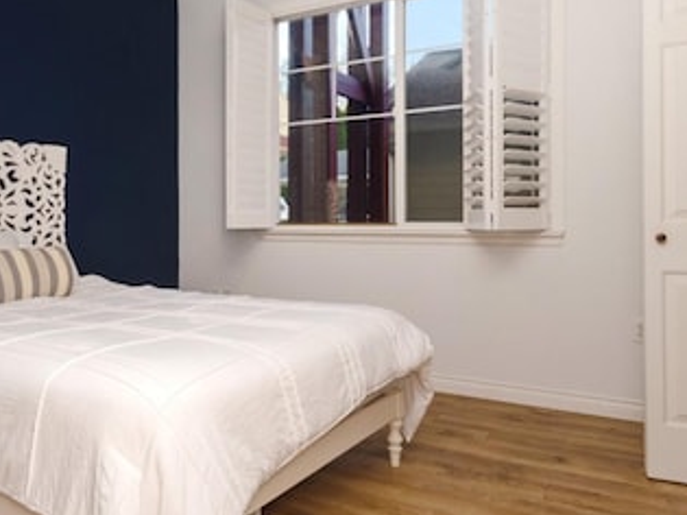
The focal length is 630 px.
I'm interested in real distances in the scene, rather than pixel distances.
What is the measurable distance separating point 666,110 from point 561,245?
1030mm

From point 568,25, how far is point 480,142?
2.71ft

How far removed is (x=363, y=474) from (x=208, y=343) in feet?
3.47

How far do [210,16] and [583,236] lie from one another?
293 centimetres

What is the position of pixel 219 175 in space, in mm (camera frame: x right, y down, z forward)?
(-942, -616, 4600)

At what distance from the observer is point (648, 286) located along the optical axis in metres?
2.84

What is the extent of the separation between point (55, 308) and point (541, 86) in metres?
2.71

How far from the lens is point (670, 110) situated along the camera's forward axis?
9.00 feet

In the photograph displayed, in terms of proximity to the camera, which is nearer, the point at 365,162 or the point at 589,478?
the point at 589,478

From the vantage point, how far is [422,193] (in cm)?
405

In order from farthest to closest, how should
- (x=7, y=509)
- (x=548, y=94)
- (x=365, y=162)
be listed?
1. (x=365, y=162)
2. (x=548, y=94)
3. (x=7, y=509)

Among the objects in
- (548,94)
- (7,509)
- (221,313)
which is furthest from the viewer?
(548,94)

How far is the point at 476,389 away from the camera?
3.85 meters

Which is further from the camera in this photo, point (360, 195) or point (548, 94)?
point (360, 195)

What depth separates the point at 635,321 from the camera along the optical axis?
3509mm

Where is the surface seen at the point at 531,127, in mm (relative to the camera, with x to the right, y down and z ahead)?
(940, -688, 3486)

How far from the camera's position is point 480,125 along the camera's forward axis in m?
3.36

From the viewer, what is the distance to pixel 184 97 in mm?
4670

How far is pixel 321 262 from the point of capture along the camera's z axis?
167 inches

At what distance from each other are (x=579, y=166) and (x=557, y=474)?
1605mm

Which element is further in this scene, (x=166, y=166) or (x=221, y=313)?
(x=166, y=166)

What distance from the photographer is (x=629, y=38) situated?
135 inches

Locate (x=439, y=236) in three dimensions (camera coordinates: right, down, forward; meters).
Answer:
(0.53, -0.13, 3.88)
